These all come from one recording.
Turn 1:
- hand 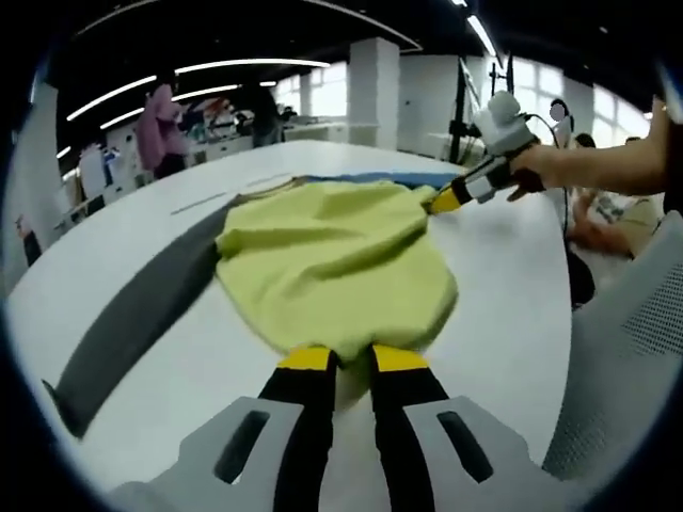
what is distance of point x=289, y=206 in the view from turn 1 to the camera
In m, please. 0.30m
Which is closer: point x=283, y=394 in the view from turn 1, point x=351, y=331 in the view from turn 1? point x=283, y=394 in the view from turn 1
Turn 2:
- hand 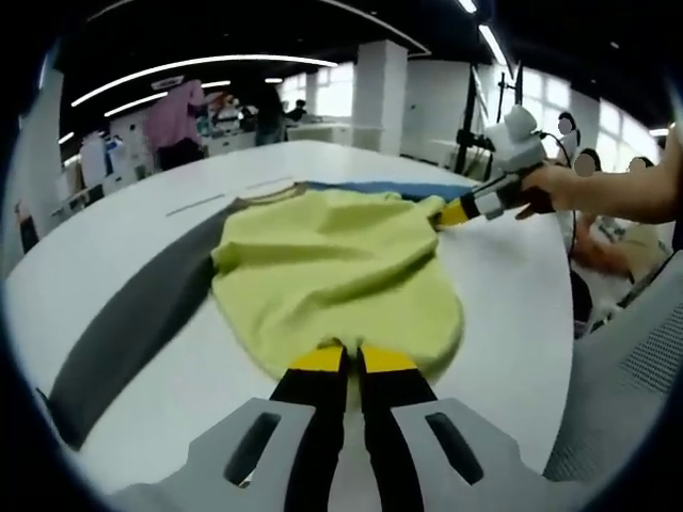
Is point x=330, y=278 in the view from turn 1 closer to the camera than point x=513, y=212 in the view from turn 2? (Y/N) Y
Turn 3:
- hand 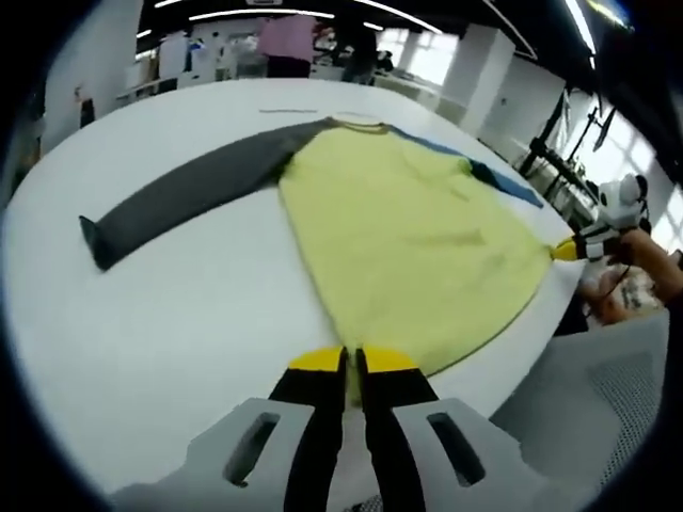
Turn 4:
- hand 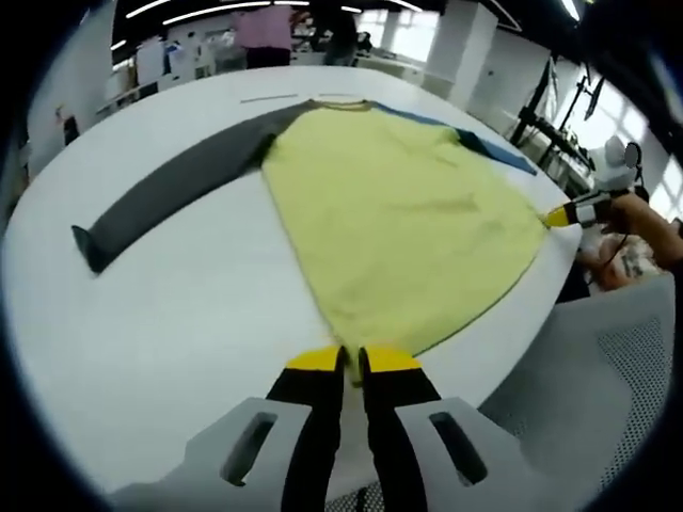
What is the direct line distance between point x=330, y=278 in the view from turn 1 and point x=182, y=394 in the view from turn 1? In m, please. 0.15m
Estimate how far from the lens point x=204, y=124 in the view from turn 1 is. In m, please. 4.12m
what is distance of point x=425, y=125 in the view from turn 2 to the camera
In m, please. 4.23m
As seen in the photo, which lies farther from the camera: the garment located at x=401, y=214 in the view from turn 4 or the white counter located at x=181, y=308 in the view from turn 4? the garment
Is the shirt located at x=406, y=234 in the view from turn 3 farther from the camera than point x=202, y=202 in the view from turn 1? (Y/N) N
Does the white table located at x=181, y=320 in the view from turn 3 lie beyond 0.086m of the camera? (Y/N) Y
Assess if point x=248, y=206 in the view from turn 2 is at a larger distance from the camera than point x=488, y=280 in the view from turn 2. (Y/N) Y
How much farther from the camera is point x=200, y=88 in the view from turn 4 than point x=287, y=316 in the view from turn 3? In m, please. 0.32m
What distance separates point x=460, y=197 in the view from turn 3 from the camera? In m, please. 0.29m
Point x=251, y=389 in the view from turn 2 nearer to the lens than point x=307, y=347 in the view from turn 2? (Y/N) Y
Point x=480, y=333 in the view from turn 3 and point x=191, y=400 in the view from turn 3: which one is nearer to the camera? point x=191, y=400 in the view from turn 3
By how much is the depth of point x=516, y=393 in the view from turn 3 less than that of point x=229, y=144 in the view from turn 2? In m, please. 1.70m
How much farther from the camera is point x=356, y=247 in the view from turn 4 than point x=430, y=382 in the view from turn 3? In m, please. 0.04m
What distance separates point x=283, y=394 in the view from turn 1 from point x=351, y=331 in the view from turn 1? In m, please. 0.07m
